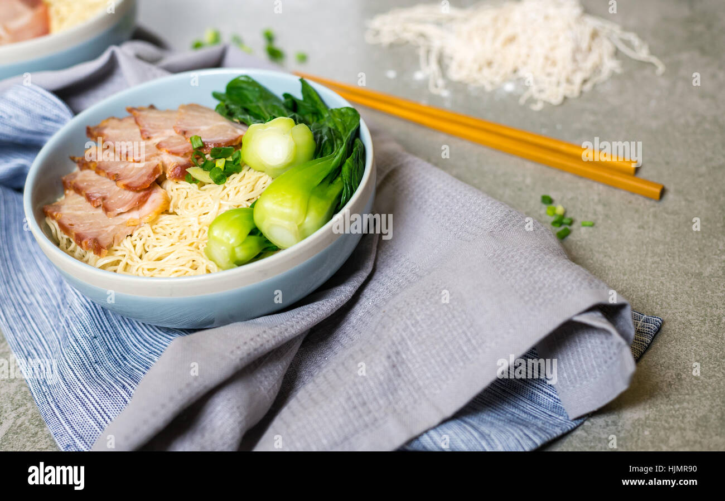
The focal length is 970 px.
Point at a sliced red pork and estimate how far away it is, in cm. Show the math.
Location: (99, 223)
Opposite edges: (46, 214), (167, 207)
Apparent span = √((167 - 46)² + (214 - 207)²) = 121 px
Actual span ≈ 6.2 cm
Distance = focal length × actual span / apparent span = 970 × 6.2 / 121 = 49.7 cm
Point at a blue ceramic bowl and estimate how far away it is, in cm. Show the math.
Location: (203, 289)
Opposite edges: (26, 181), (345, 260)
Apparent span = √((345 - 26)² + (260 - 181)²) = 329 px
Actual span ≈ 15.7 cm
Distance = focal length × actual span / apparent span = 970 × 15.7 / 329 = 46.3 cm
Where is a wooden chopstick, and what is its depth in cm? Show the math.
Location: (501, 140)
Opposite edges: (298, 73), (660, 191)
Apparent span = √((660 - 298)² + (191 - 73)²) = 381 px
Actual span ≈ 24.0 cm
Distance = focal length × actual span / apparent span = 970 × 24.0 / 381 = 61.1 cm
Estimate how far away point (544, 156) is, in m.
0.599
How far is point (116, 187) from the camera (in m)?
0.499
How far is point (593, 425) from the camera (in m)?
0.453
